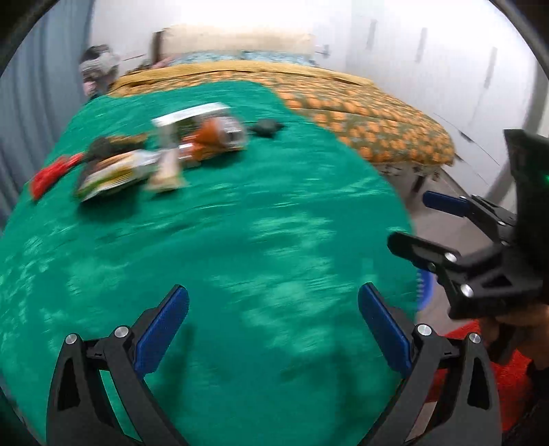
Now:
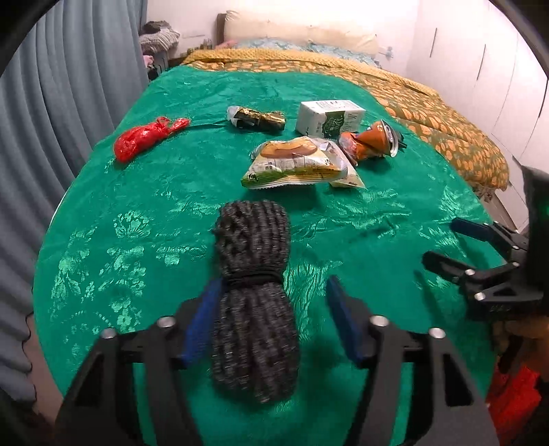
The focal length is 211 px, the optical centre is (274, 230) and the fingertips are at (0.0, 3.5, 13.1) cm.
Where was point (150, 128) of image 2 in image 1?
[52, 168]
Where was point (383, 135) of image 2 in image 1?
[213, 128]
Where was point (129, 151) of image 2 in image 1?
[37, 190]
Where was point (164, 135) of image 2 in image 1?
[62, 171]
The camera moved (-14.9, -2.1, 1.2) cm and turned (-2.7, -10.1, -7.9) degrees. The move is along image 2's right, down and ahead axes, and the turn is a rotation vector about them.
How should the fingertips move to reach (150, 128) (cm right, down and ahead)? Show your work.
Match in image 1: (52, 168)
Lens distortion: too large to triangulate
Estimated depth: about 23.2 cm
Right of the camera: about -17.4 cm
Down from the camera: about -14.2 cm
From the fingertips = (right, down, depth) - fingertips = (-17.4, -14.2, 23.2) - (0.0, 3.5, 13.1) = (-17.4, -17.7, 10.1) cm
Between the fingers? no
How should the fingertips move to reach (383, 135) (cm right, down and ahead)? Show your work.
Match in image 1: (213, 128)
Lens distortion: too large to triangulate
Estimated depth: about 21.7 cm
Right of the camera: about 13.5 cm
Down from the camera: about -11.8 cm
From the fingertips = (right, down, depth) - fingertips = (13.5, -11.8, 21.7) - (0.0, 3.5, 13.1) = (13.5, -15.3, 8.6) cm
Between the fingers? no
